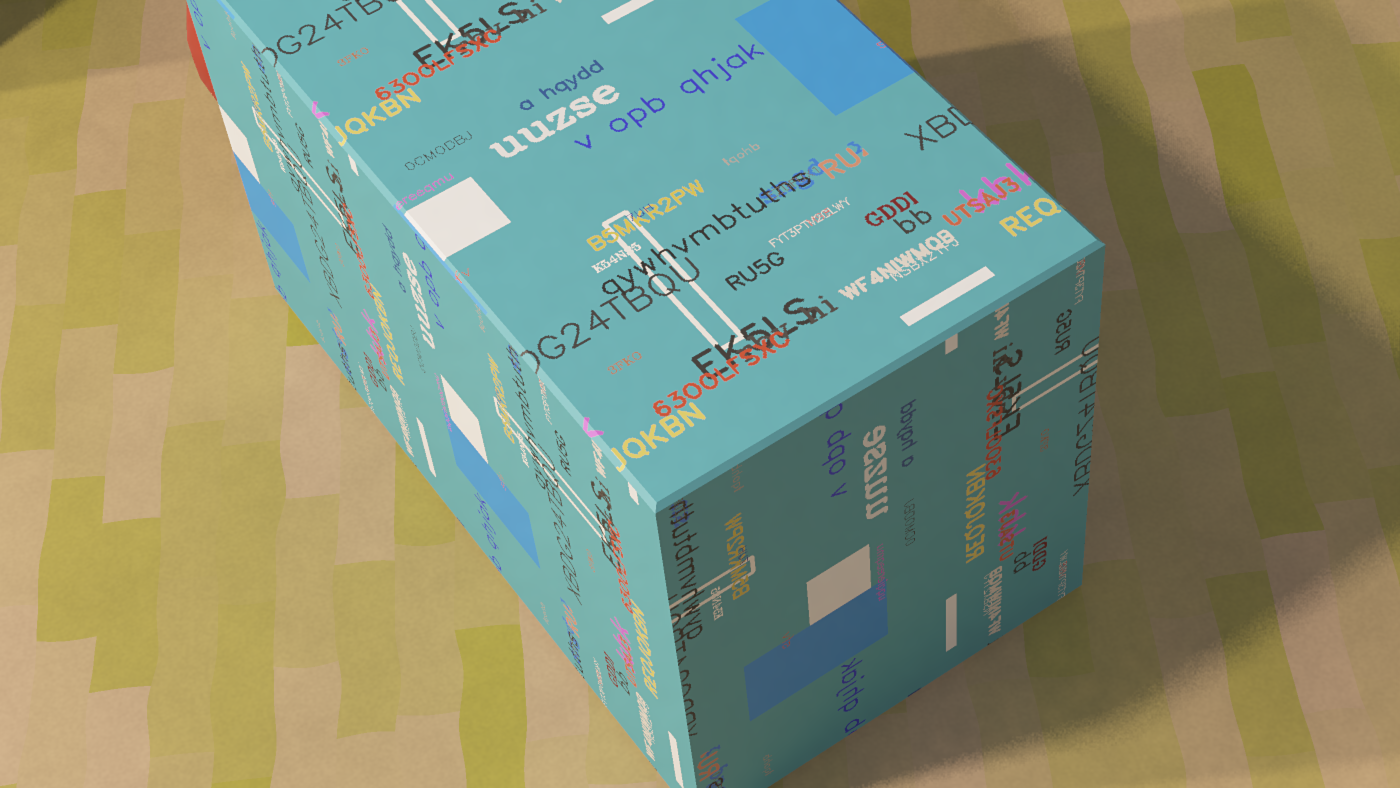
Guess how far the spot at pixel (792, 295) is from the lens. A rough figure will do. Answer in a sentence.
The camera is separated from the spot at pixel (792, 295) by 341 mm.
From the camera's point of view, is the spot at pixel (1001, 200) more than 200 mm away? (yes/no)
Yes
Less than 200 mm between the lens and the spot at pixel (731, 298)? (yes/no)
No
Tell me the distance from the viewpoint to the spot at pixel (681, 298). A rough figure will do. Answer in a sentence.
The distance between the camera and the spot at pixel (681, 298) comes out to 342 mm.
